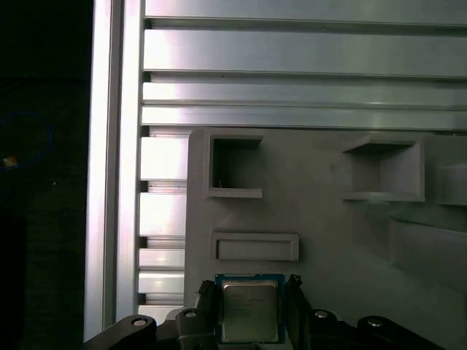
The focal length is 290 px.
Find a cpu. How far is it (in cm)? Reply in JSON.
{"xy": [250, 313], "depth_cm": 15.0}
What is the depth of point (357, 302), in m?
0.200
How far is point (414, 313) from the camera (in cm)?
20.0
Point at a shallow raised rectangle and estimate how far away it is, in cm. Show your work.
Location: (255, 246)
Opposite edges: (214, 246), (298, 247)
Span in the image = sqrt((298 - 214)^2 + (247 - 246)^2) = 84 px
Physical span ≈ 5.5 cm
Depth = focal length * physical span / span in the image = 290 * 5.5 / 84 = 19.0 cm
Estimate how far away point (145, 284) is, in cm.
20.5
